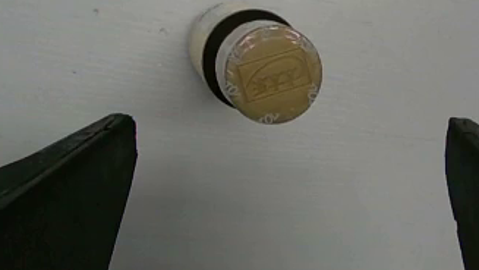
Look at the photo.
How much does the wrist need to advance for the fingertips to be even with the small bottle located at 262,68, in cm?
About 1.8 centimeters.

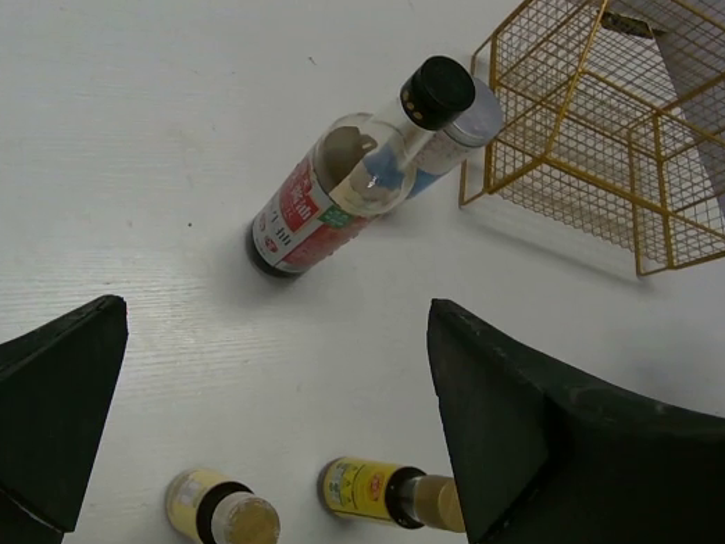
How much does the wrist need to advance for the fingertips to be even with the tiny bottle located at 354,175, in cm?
About 15.3 centimeters.

